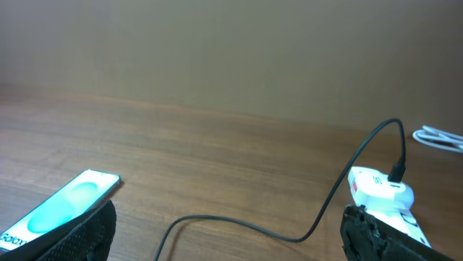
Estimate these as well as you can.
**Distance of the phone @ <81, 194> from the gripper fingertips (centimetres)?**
32.2 cm, roughly.

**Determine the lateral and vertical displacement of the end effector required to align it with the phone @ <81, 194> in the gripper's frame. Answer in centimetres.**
You'd move 21.2 cm to the left and 15.0 cm down.

